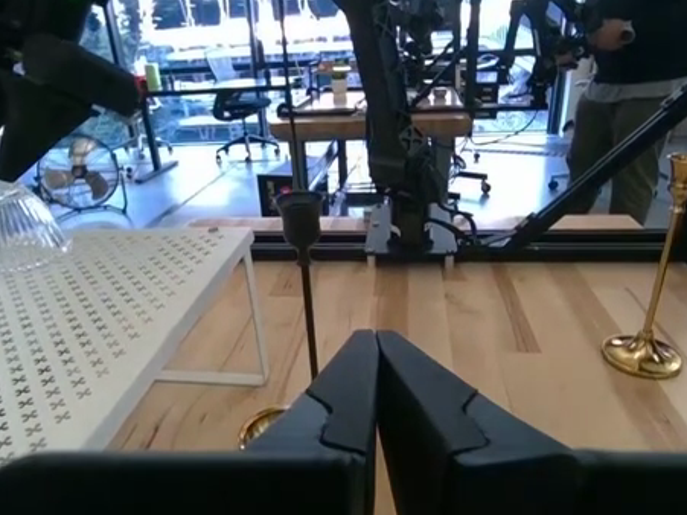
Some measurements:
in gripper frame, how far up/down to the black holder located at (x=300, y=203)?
1.1 in down.
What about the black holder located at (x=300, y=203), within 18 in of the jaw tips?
Yep.
